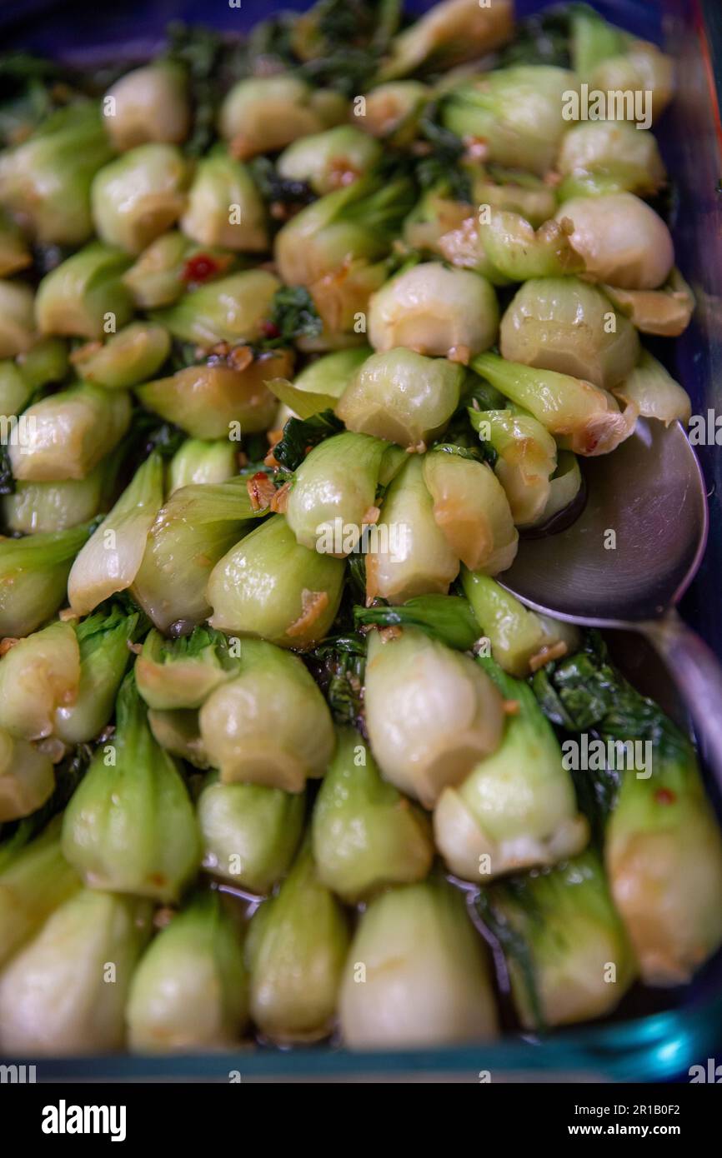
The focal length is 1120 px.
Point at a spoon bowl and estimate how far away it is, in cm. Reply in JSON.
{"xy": [623, 536], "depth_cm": 35.7}
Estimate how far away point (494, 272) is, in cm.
37.7
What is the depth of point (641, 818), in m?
0.298
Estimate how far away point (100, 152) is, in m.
0.462
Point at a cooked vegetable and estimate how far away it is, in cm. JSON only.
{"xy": [132, 814], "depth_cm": 30.4}
